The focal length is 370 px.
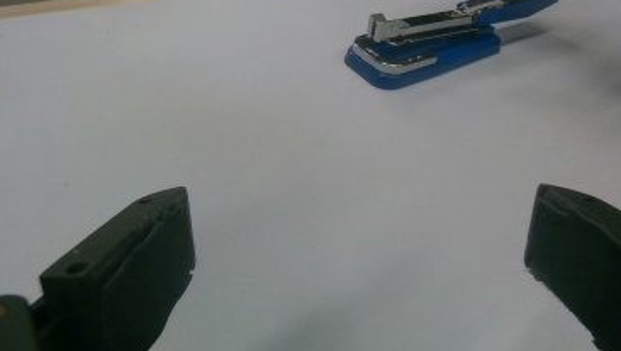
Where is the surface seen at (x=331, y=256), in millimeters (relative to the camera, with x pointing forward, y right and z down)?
(165, 10, 37)

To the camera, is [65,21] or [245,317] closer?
[245,317]

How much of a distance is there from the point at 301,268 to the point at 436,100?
6.32 inches

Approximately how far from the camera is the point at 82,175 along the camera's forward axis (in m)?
0.20

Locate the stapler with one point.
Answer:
(425, 46)

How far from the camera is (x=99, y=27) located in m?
0.31

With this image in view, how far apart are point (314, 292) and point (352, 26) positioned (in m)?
0.26

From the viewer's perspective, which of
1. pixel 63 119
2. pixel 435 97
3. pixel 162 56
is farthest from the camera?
pixel 162 56

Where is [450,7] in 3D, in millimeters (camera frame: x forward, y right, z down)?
(373, 144, -173)

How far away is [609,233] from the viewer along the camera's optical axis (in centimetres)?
6.8

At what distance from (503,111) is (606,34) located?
0.20 m

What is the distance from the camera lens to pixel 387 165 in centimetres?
20.7

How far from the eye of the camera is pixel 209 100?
24.5cm

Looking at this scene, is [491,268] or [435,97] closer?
[491,268]

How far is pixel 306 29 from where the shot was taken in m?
0.32

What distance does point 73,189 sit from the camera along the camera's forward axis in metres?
0.19

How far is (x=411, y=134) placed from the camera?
226mm

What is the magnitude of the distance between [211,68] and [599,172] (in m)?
0.26
